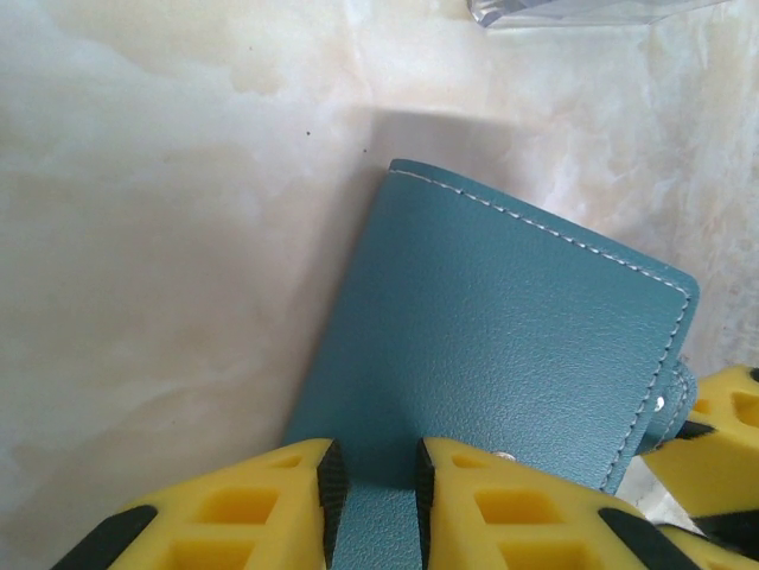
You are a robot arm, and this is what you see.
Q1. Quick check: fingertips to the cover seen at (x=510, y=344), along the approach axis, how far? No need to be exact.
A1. 0.01 m.

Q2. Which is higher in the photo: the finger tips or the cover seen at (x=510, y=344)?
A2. The cover seen at (x=510, y=344).

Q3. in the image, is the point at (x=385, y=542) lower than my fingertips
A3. Yes.

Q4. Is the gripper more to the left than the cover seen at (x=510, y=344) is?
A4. Yes

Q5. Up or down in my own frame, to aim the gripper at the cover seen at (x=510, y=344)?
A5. Up.

